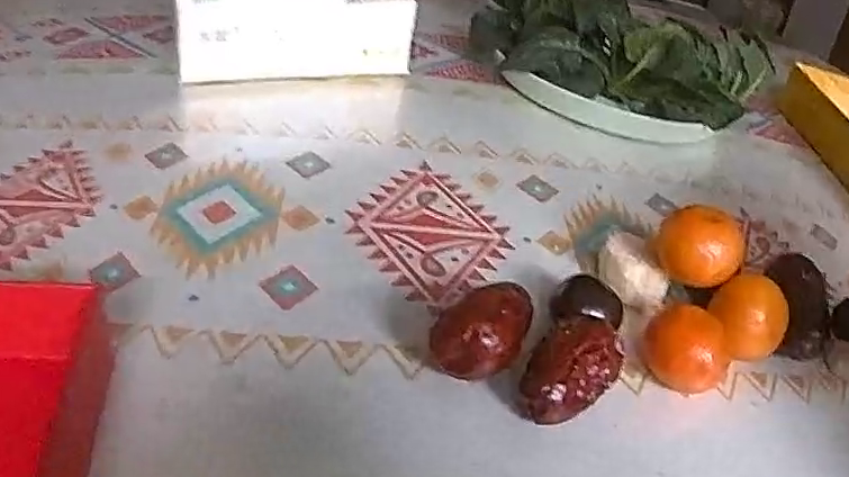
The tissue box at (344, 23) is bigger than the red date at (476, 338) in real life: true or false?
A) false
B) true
B

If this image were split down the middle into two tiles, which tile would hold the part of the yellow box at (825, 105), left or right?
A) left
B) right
B

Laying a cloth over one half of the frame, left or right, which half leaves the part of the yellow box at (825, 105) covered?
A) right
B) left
A

